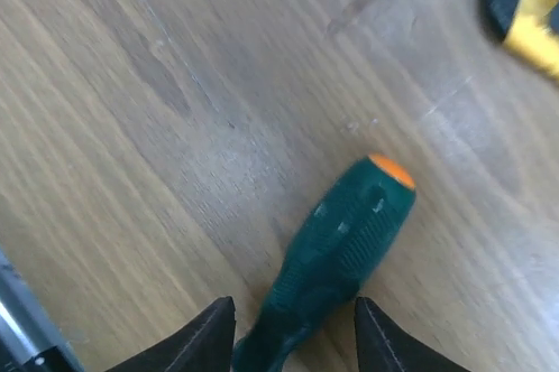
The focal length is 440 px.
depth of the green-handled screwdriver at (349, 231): 13 centimetres
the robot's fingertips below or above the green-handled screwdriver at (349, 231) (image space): below
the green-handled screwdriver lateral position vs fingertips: right by 2 centimetres
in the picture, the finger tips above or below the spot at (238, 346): above
